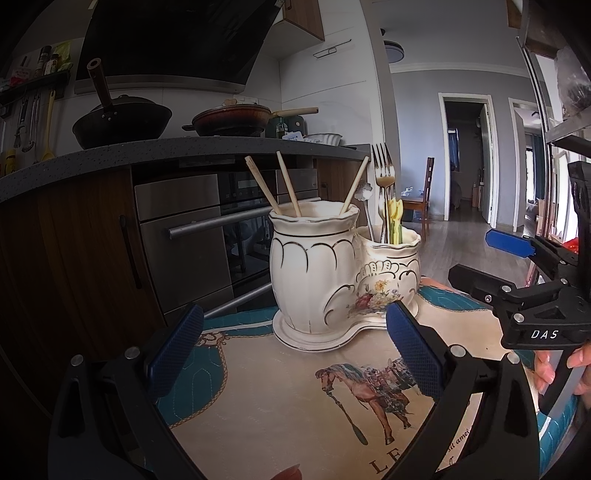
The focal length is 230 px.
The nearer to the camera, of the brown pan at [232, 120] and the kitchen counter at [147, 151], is the kitchen counter.
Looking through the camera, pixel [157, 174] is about 47 cm away.
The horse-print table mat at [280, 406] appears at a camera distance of 17 cm.
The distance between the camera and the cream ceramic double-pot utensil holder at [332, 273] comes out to 19 cm.
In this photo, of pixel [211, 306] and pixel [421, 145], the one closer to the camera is pixel [211, 306].
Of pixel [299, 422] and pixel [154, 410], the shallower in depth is pixel [154, 410].
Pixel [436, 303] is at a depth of 28 cm.
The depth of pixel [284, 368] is 21 cm.
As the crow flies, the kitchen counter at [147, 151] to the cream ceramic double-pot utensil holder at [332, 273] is 40 cm.
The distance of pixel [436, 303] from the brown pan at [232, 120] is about 81 cm.
